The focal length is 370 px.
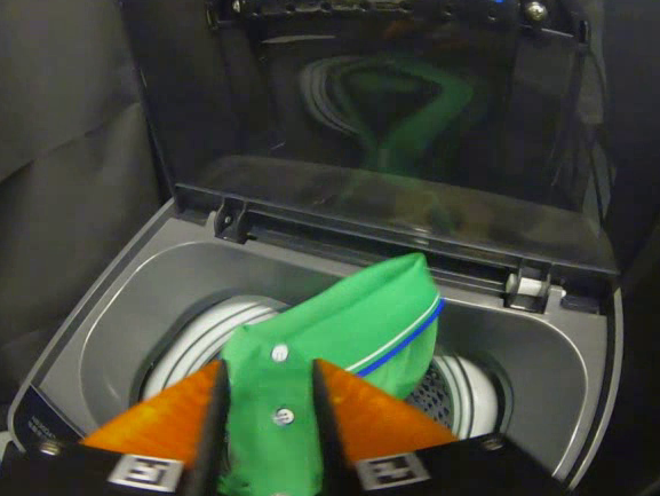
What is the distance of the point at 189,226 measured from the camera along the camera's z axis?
31.5cm

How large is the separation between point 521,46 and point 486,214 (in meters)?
0.127

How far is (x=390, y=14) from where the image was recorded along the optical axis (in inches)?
6.06

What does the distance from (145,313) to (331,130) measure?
0.737 feet

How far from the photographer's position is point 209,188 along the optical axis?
0.306 m

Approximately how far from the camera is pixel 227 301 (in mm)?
331

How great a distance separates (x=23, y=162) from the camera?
17.11 inches

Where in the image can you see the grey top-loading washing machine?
(554, 378)

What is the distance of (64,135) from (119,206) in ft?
0.625

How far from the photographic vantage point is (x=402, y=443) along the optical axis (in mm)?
87

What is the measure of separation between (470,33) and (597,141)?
0.100 meters

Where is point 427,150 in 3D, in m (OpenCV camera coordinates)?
(0.061, -0.067, 0.219)

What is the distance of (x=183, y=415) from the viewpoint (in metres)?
0.097

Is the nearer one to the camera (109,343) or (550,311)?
(550,311)

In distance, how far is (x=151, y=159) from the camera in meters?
0.640

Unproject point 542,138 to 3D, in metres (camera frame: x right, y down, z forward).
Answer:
(0.124, -0.066, 0.181)

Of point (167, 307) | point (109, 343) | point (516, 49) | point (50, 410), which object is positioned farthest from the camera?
point (167, 307)

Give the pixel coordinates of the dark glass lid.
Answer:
(383, 102)

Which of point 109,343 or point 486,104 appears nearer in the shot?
point 486,104
